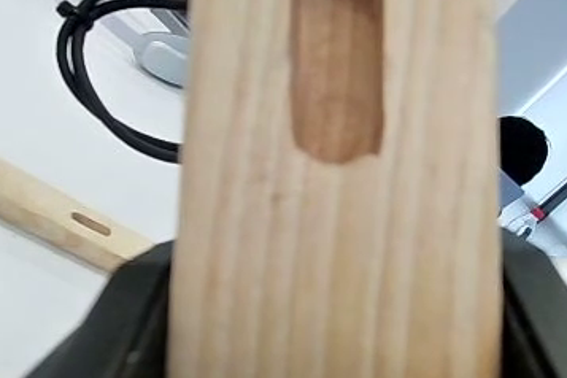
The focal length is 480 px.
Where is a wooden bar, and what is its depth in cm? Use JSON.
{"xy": [337, 315], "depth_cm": 6.1}
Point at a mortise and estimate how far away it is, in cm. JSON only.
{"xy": [83, 219], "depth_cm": 34.5}
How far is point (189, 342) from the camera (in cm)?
6.3
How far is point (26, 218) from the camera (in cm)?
32.8
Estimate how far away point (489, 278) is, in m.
0.061
